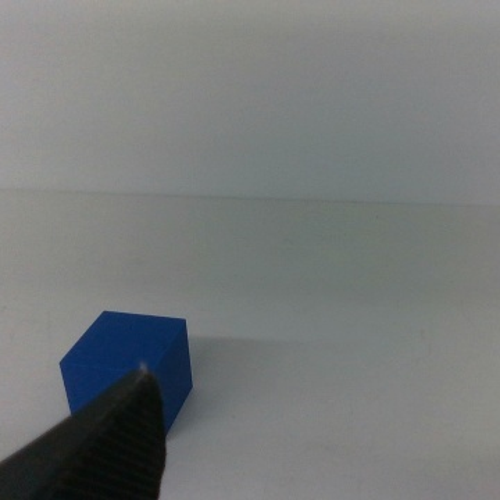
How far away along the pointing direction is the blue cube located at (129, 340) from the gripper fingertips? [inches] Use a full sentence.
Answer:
Looking down the gripper's axis, the fingertips are behind the blue cube located at (129, 340) by 8.1 inches.
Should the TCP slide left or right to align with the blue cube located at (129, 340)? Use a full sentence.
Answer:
To center on the blue cube located at (129, 340), the arm must translate left.
